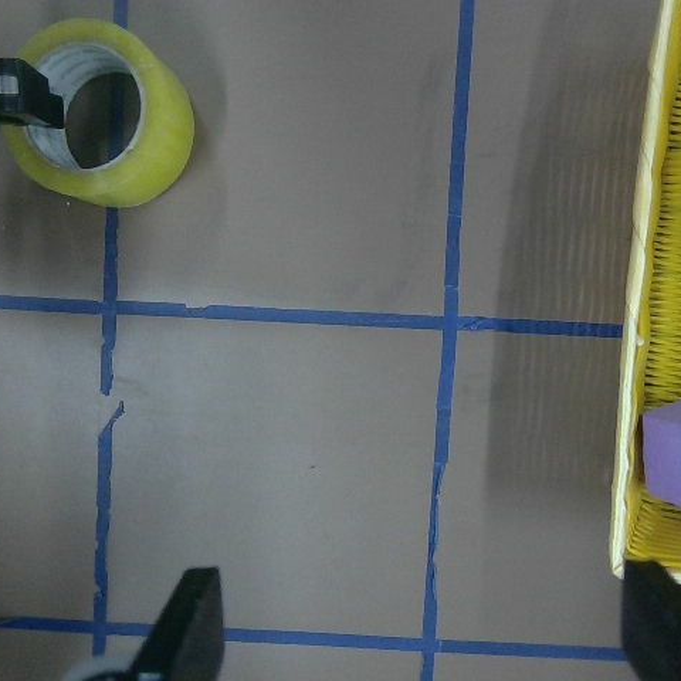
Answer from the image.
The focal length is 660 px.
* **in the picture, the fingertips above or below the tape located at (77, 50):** below
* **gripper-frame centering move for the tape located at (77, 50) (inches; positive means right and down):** (-7.9, -8.5)
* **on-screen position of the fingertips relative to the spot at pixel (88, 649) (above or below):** above
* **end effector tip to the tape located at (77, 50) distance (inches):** 16.0
